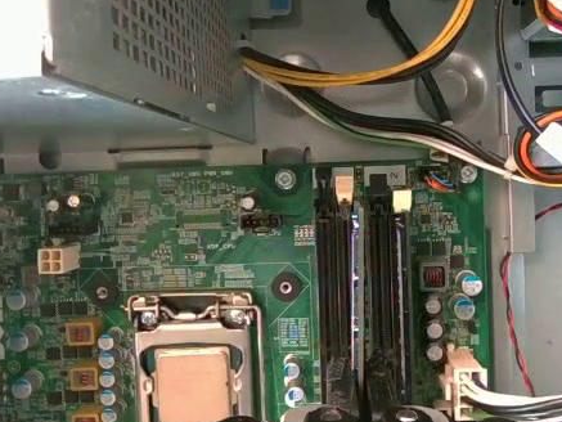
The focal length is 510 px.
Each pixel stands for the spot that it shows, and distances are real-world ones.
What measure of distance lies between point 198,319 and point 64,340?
0.057m

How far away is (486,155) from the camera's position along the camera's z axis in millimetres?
184

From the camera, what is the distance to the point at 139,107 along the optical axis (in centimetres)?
9.6

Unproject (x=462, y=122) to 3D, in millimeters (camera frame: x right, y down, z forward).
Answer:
(75, -37, 205)

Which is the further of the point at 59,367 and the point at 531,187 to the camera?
the point at 59,367

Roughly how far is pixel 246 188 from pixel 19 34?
0.145 m

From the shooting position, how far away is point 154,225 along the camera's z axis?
0.212m

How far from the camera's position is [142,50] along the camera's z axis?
0.095 m

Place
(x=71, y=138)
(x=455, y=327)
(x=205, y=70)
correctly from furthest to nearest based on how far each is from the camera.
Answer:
(x=455, y=327), (x=71, y=138), (x=205, y=70)

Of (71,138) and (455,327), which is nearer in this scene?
(71,138)

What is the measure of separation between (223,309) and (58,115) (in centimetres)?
12.1

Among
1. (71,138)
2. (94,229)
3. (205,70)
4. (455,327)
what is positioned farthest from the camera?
(94,229)

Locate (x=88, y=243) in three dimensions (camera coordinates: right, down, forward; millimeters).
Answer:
(-78, 13, 215)

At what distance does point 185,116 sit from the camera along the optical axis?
123 mm

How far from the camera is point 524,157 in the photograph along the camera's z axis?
17.1 cm

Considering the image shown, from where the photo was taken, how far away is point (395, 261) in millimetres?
185

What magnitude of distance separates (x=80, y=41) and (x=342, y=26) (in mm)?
155

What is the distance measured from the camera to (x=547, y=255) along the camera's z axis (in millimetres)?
207

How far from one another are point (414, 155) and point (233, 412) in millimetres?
125

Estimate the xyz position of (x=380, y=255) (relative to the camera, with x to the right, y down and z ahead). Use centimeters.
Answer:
(3.7, 1.6, 18.9)

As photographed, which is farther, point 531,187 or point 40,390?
point 40,390

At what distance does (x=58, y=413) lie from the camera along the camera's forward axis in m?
0.221

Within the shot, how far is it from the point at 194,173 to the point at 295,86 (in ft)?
0.178
